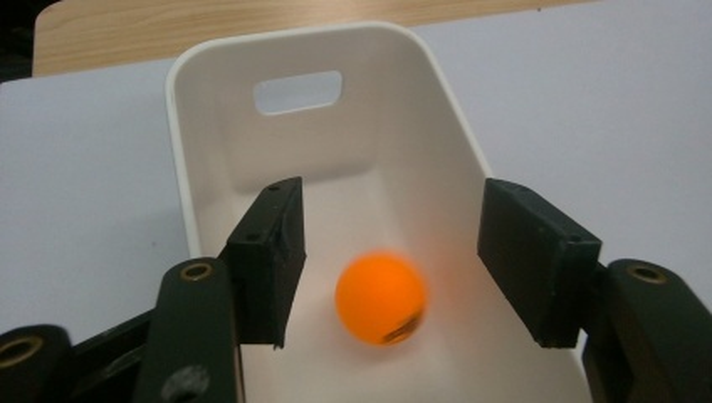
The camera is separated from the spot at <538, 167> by 24.6 cm.
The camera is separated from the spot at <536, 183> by 24.1 cm.
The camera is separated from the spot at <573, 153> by 25.4 cm.
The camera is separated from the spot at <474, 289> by 14.9 cm.
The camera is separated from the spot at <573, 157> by 25.3 cm.
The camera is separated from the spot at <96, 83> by 24.4 cm.
